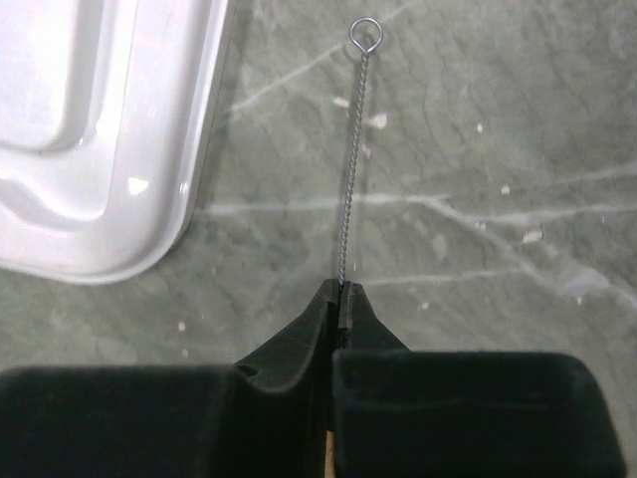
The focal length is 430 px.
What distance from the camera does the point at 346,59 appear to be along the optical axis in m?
0.133

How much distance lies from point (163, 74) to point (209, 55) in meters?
0.014

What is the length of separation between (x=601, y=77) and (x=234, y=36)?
116 mm

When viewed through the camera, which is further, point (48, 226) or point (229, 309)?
point (229, 309)

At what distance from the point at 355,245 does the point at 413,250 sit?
20mm

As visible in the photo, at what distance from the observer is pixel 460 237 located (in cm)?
14.7

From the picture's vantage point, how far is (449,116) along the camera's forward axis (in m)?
0.135

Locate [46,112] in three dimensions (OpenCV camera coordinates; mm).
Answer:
(-76, -35, 127)

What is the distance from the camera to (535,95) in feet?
0.431

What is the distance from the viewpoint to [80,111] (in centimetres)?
12.8

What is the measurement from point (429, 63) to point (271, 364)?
10.3 centimetres

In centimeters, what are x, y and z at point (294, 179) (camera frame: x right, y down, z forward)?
(-0.8, -2.0, 14.5)

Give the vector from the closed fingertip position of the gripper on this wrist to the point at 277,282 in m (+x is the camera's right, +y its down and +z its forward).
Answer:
(-0.024, -0.003, 0.008)

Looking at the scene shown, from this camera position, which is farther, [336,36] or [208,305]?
[208,305]

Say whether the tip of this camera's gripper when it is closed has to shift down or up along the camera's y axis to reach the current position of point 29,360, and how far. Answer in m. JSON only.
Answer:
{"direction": "down", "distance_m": 0.028}

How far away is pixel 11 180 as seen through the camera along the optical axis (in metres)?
0.135

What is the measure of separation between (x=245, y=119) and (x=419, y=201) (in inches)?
2.48

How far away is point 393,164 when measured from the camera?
0.464 ft

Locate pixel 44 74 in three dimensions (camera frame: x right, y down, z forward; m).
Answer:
(-0.074, -0.045, 0.125)

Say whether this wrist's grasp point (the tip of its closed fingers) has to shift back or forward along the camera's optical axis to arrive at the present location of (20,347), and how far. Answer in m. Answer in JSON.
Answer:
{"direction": "forward", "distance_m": 0.023}

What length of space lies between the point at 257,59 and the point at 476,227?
90 millimetres

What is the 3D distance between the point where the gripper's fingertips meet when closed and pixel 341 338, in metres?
0.054

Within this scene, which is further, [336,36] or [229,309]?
[229,309]

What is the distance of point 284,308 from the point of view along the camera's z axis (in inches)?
6.27

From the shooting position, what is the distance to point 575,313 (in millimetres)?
152
